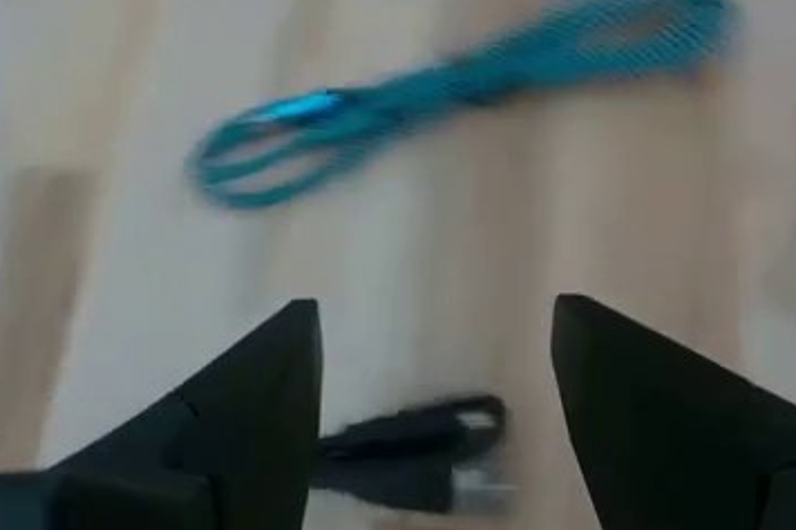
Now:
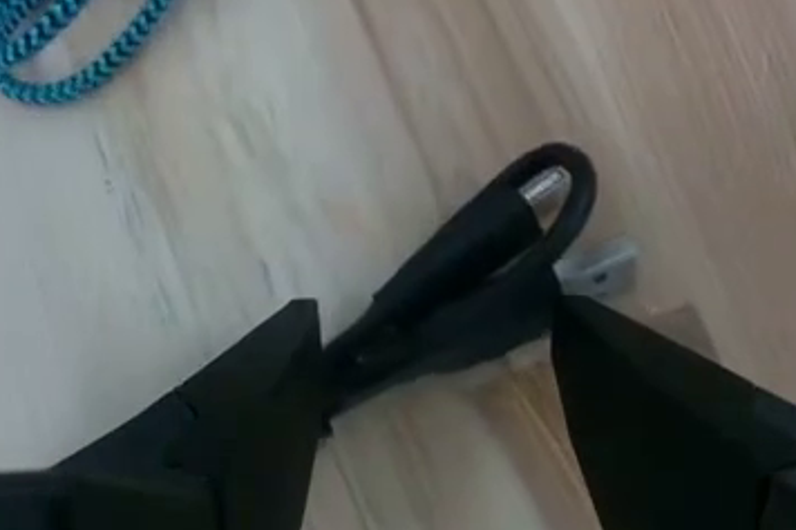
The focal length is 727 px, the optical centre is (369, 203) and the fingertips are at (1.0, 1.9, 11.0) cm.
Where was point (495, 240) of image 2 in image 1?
[422, 440]
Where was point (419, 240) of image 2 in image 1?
[393, 403]
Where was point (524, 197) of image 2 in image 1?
[460, 422]
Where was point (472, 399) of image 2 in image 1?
[371, 527]
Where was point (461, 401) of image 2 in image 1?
[363, 524]
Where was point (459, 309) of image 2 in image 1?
[387, 466]
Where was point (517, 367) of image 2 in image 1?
[411, 524]
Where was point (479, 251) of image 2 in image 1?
[410, 442]
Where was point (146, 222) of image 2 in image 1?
[247, 306]
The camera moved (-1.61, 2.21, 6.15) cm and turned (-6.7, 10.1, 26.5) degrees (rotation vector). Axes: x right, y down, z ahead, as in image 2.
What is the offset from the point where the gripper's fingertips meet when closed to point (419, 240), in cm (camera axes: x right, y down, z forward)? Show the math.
Same point in image 1: (393, 403)
Lens distortion: small
Without the rotation = (393, 403) rotated by (6.7, -10.1, -26.5) degrees = (336, 315)
Disparity in x = 336 − 419 = -83 px
Pixels from centre = 336 − 369 = -33 px
Depth = (focal length × move right − pixels from centre × move ahead) ÷ disparity = (727 × (-1.61) − (-33) × 6.15) ÷ (-83) = (-1170.47 − (-202.95)) ÷ (-83) = -967.52 ÷ (-83) = 11.7 cm
Right of the camera = (x − centre x) × depth ÷ focal length = (419 − 369) × 11.7 ÷ 727 = 0.8 cm
Down from the camera = (y − centre y) × depth ÷ focal length = (240 − 203) × 11.7 ÷ 727 = 0.6 cm
From the fingertips = (right, down, depth) − fingertips = (0.8, 0.6, 11.7) − (1.0, 1.9, 11.0) = (-0.2, -1.3, 0.7) cm
Between the fingers? maybe
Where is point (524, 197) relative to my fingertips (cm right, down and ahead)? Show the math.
Same point in image 1: (460, 422)
Lens distortion: small
Without the rotation = (460, 422) rotated by (6.7, -10.1, -26.5) degrees = (401, 300)
Disparity in x = 401 − 524 = -123 px
Pixels from centre = 401 − 369 = 32 px
Depth = (focal length × move right − pixels from centre × move ahead) ÷ disparity = (727 × (-1.61) − 32 × 6.15) ÷ (-123) = (-1170.47 − 196.8) ÷ (-123) = -1367.27 ÷ (-123) = 11.1 cm
Right of the camera = (x − centre x) × depth ÷ focal length = (524 − 369) × 11.1 ÷ 727 = 2.4 cm
Down from the camera = (y − centre y) × depth ÷ focal length = (197 − 203) × 11.1 ÷ 727 = -0.1 cm
From the fingertips = (right, down, depth) − fingertips = (2.4, -0.1, 11.1) − (1.0, 1.9, 11.0) = (1.4, -2.0, 0.1) cm
Between the fingers? no
